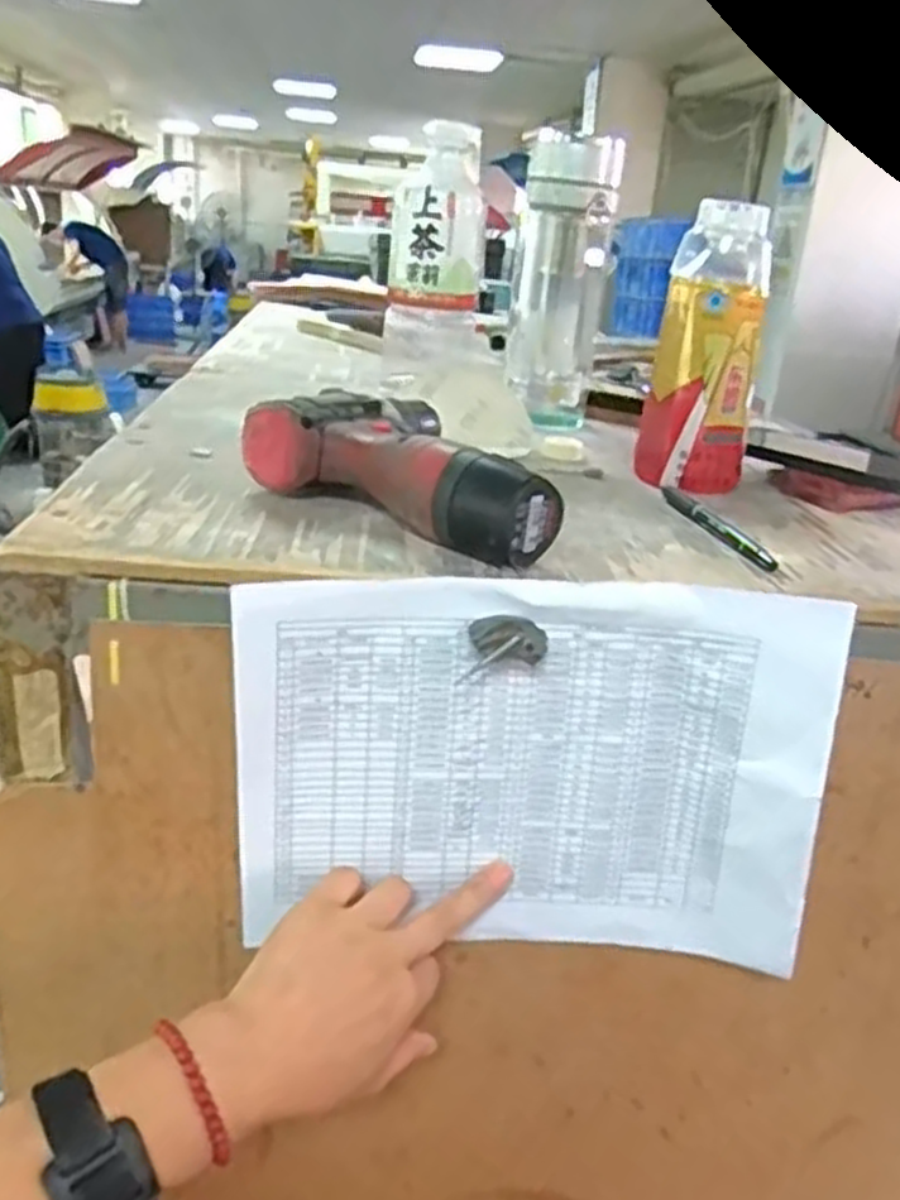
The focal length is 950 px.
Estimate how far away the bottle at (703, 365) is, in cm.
64.2
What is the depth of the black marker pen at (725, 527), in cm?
58.4
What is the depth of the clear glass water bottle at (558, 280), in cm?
80.4
